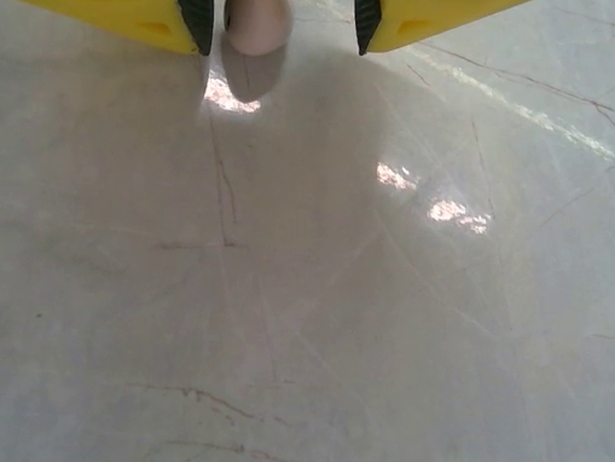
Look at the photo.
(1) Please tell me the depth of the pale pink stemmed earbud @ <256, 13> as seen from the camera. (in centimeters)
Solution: roughly 8.4 centimeters
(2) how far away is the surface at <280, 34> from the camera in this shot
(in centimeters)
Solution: roughly 9.1 centimeters
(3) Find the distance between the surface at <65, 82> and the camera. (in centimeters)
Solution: roughly 8.2 centimeters
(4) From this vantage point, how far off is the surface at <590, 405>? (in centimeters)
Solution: roughly 8.5 centimeters
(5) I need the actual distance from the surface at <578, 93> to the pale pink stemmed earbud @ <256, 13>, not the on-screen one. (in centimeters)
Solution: roughly 7.7 centimeters
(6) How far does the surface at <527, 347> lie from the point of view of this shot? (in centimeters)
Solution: roughly 8.6 centimeters
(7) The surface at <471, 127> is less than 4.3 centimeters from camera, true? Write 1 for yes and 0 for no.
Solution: 0
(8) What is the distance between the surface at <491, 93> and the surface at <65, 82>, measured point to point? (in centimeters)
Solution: roughly 8.7 centimeters
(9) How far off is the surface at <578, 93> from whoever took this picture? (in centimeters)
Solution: roughly 11.1 centimeters
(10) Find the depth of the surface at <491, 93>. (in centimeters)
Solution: roughly 10.4 centimeters
